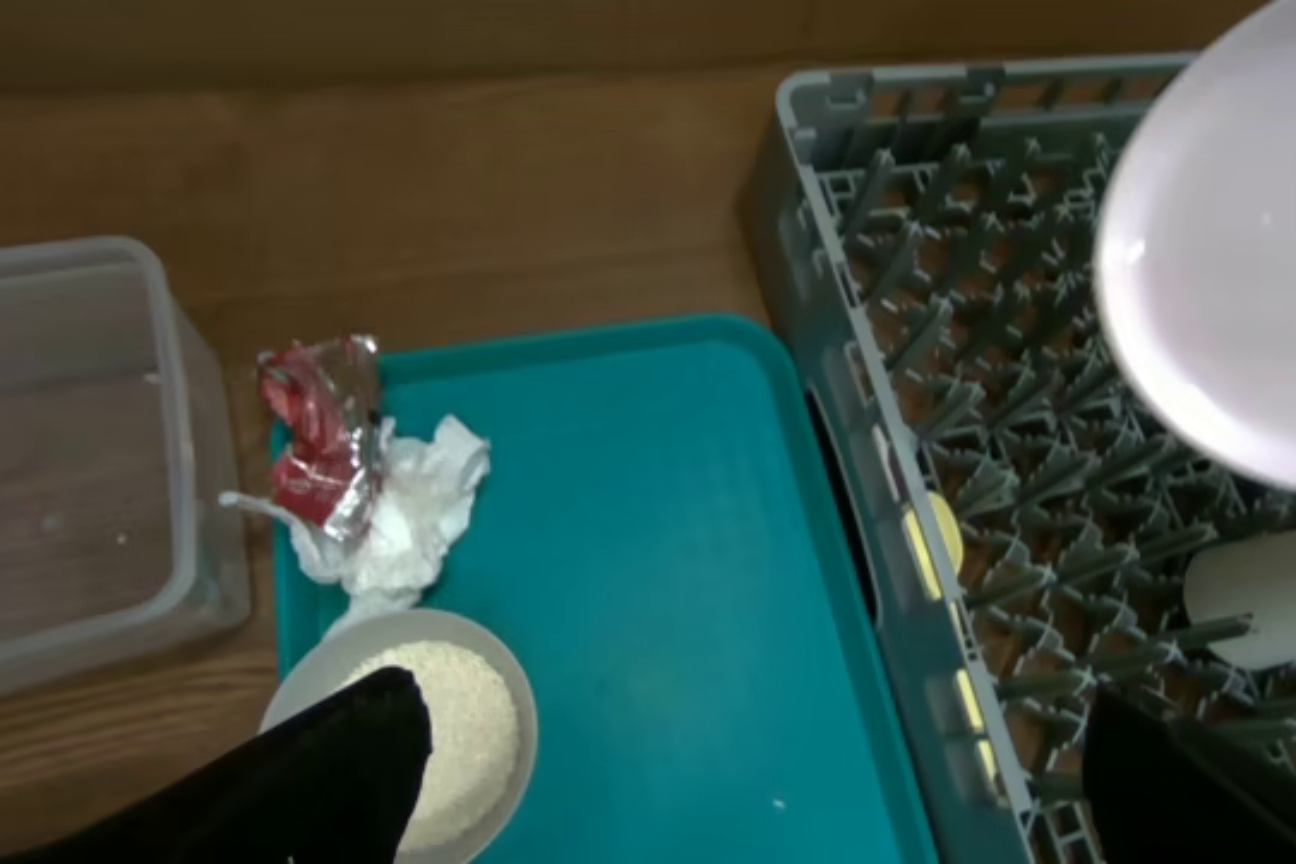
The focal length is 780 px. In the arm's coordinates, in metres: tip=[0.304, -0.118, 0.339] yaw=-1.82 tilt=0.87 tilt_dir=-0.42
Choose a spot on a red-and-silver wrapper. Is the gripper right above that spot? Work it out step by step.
Red-and-silver wrapper: pixel (320, 392)
Spot straight below the gripper: (620, 750)
Offset right in the image ≈ -0.167 m
Offset up in the image ≈ 0.166 m
Image right, in the arm's axes = (cos(yaw), sin(yaw)) = (cos(-1.82), sin(-1.82)) = (-0.247, -0.969)
Image up, in the arm's axes = (-sin(yaw), cos(yaw)) = (0.969, -0.247)
Move = offset right × image right + offset up × image up = -0.167 × (-0.247, -0.969) + 0.166 × (0.969, -0.247) = (0.202, 0.121) m
Goal = tip + move = (0.304, -0.118) + (0.202, 0.121) = (0.506, 0.003) m
Length of the move = √(0.202² + 0.121²) = 0.235 m
Lined up (within 0.02 m)? 0.235 ≥ 0.02, so no
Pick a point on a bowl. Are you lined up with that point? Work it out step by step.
Bowl: pixel (423, 625)
Spot straight below the gripper: (620, 750)
Offset right in the image ≈ -0.101 m
Offset up in the image ≈ 0.055 m
Image right, in the arm's axes = (cos(yaw), sin(yaw)) = (cos(-1.82), sin(-1.82)) = (-0.247, -0.969)
Image up, in the arm's axes = (-sin(yaw), cos(yaw)) = (0.969, -0.247)
Move = offset right × image right + offset up × image up = -0.101 × (-0.247, -0.969) + 0.055 × (0.969, -0.247) = (0.078, 0.084) m
Goal = tip + move = (0.304, -0.118) + (0.078, 0.084) = (0.382, -0.034) m
Length of the move = √(0.078² + 0.084²) = 0.115 m
Lined up (within 0.02 m)? 0.115 ≥ 0.02, so no
